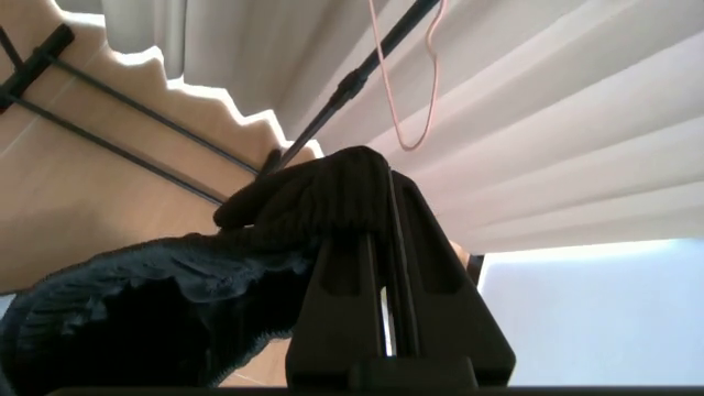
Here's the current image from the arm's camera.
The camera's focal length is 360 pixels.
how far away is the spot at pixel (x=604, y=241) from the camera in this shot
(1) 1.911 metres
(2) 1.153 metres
(2)

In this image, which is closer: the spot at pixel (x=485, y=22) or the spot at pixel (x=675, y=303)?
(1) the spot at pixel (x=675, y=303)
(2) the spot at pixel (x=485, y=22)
(2)

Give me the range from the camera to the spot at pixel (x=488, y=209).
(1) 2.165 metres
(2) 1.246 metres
(2)

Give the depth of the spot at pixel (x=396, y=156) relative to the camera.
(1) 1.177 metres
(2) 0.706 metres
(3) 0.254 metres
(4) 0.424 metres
(1)

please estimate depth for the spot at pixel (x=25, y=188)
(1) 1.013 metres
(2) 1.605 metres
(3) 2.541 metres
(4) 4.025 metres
(1)

